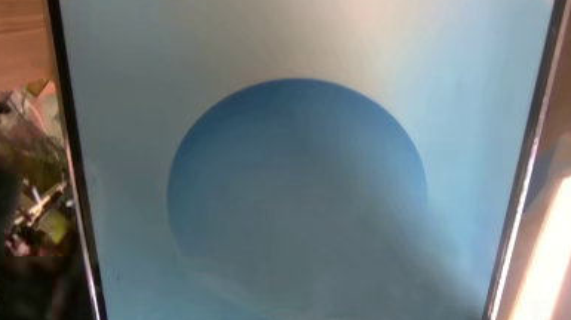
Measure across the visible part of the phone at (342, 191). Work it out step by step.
Actual size: about 6.9 cm
Edges: (76, 191), (522, 191)
Size in the image = 522 - 76 = 446 px
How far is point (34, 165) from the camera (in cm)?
219.8
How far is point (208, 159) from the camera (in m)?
0.07
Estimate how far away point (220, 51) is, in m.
0.07
